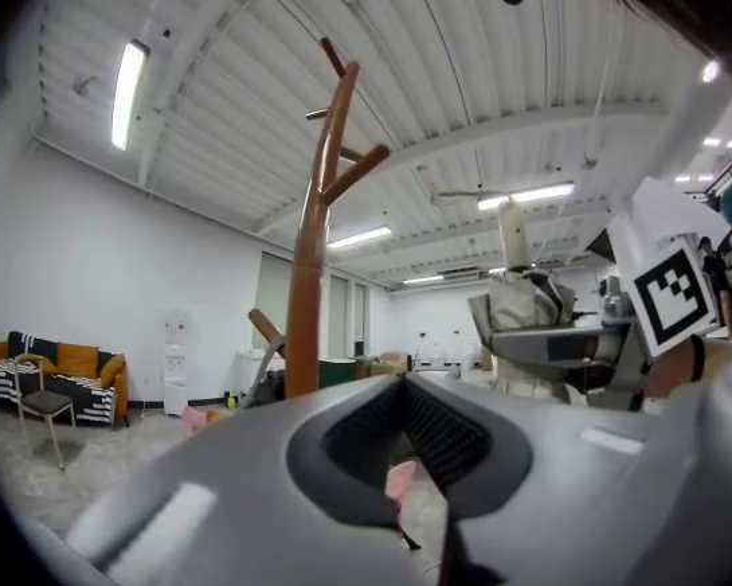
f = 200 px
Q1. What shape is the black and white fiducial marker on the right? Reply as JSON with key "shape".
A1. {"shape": "square"}

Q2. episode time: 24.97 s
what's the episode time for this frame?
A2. 24.97 s

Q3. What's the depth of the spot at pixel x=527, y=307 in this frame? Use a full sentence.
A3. The distance between the lens and the spot at pixel x=527, y=307 is 0.14 m.

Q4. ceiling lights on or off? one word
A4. On

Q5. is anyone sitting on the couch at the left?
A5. No, the couch is empty.

